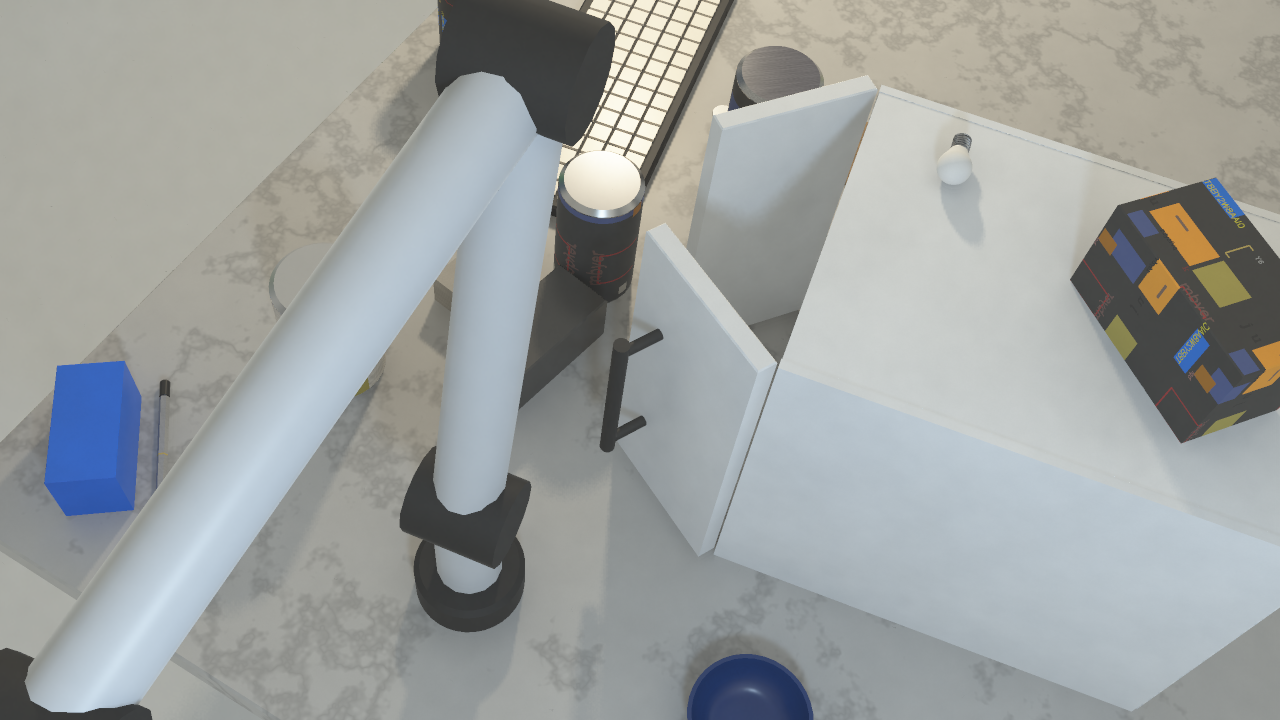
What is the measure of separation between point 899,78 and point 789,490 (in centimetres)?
55.3

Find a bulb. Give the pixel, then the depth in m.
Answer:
[956, 161], 0.782 m

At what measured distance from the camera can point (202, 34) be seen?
6.879 feet

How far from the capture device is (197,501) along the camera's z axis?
0.518m

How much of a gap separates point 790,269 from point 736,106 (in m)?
0.161

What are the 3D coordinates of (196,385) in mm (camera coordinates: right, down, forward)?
(-339, 20, 970)

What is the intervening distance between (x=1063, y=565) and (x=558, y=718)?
346 millimetres

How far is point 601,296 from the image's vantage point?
1.030 m

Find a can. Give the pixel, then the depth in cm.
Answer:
(599,220), 94.5 cm

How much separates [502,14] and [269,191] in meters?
0.581

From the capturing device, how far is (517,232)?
62.0 cm

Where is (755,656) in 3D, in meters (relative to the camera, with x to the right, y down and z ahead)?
(0.079, 0.203, 0.867)

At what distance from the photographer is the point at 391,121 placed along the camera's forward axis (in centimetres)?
112.9

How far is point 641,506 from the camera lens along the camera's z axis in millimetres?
950

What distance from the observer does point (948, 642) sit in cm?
91.4

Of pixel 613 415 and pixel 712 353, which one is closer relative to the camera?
pixel 712 353

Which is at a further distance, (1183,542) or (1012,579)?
(1012,579)

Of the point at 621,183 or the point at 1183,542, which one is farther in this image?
the point at 621,183

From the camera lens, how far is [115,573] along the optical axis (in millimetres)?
516
